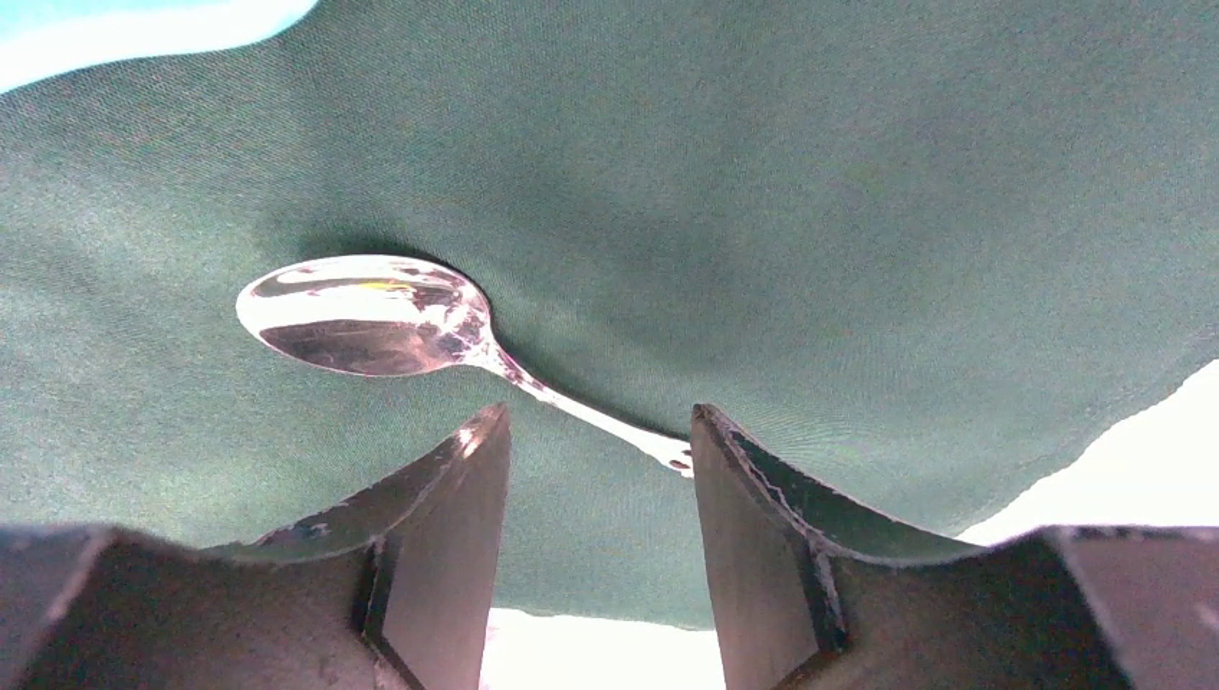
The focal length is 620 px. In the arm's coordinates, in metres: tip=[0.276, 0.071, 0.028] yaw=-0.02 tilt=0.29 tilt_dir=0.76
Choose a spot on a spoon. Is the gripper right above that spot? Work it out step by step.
Spoon: at (365, 315)
Going straight down, the gripper lands at: (586, 370)
Error right in the image ≈ -0.048 m
Error up in the image ≈ 0.031 m
Image right, in the arm's axes = (cos(yaw), sin(yaw)) = (cos(-0.02), sin(-0.02)) = (1.000, -0.020)
Image up, in the arm's axes = (-sin(yaw), cos(yaw)) = (0.020, 1.000)
Move = error right * image right + error up * image up = -0.048 * (1.000, -0.020) + 0.031 * (0.020, 1.000) = (-0.047, 0.032) m
Target = tip + move = (0.276, 0.071) + (-0.047, 0.032) = (0.229, 0.103) m
Length of the move = sqrt((-0.047)^2 + 0.032^2) = 0.057 m
Lined up (within 0.02 m)? 0.057 >= 0.02, so no
